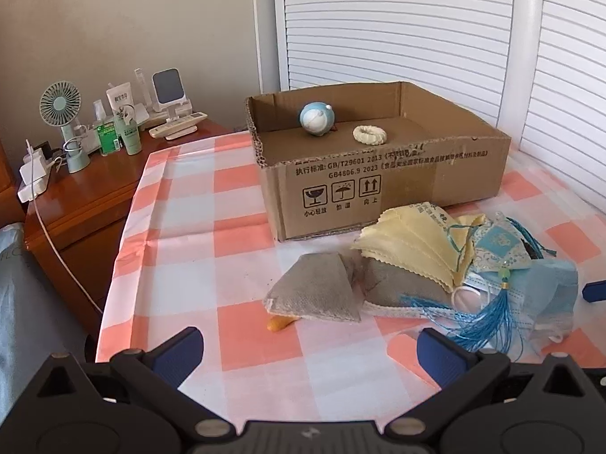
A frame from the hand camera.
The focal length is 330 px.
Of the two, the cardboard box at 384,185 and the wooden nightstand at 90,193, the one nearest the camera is the cardboard box.
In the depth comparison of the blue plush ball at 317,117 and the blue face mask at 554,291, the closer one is the blue face mask.
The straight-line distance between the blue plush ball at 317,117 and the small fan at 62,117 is 56.0 centimetres.
